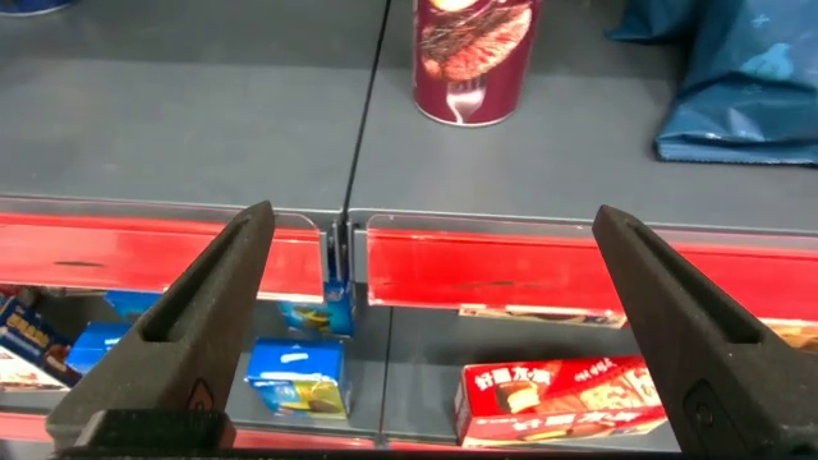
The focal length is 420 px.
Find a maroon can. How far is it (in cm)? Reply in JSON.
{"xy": [473, 58], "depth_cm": 23.0}
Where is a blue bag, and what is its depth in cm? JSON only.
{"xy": [740, 77], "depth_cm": 22.5}
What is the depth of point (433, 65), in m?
0.241
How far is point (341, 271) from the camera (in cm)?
22.7
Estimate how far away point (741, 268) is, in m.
0.212
